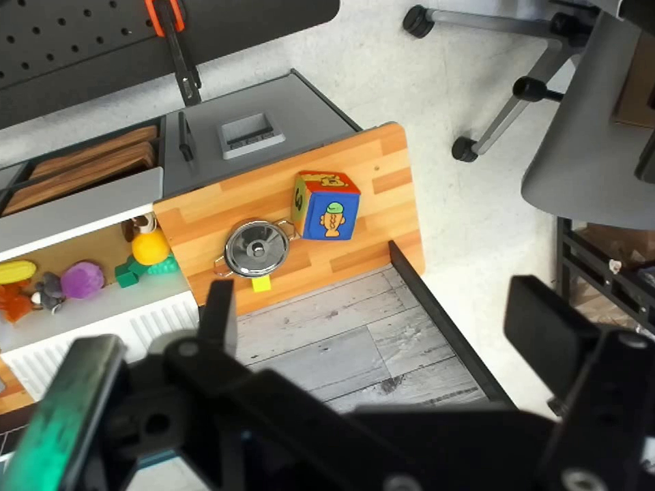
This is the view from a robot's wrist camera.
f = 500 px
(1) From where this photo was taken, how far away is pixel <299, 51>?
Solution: 119.2 centimeters
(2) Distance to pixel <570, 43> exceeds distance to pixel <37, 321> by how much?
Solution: 34.9 centimeters
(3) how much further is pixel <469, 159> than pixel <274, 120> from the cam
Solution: 47.9 centimeters
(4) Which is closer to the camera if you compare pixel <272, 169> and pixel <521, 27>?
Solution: Pixel <272, 169>
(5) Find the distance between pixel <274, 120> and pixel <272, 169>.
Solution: 20.2 centimeters
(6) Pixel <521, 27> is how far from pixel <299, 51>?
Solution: 52.3 centimeters
